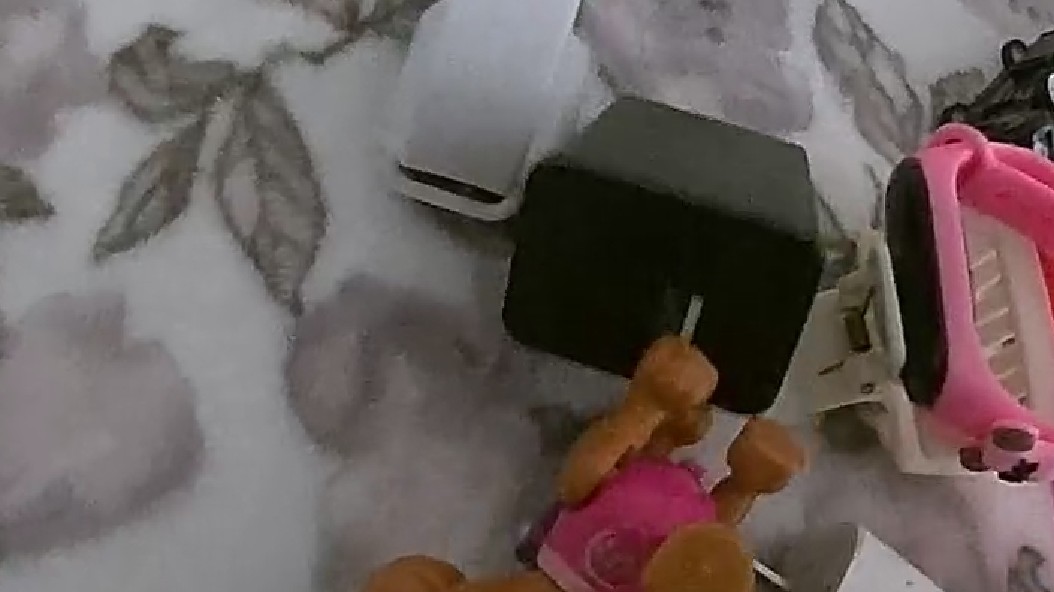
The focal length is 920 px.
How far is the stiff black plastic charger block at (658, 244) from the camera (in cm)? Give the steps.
Actual size ≈ 4.4 cm
Opposite edges: (522, 202), (815, 292)
Size in the image = √((815 − 522)² + (292 − 202)²) = 307 px
Distance = focal length × actual size ÷ size in the image = 920 × 4.4 ÷ 307 = 13.2 cm
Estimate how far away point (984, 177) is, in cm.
14.6
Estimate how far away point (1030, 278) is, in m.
0.154
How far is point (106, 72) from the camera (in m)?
0.155
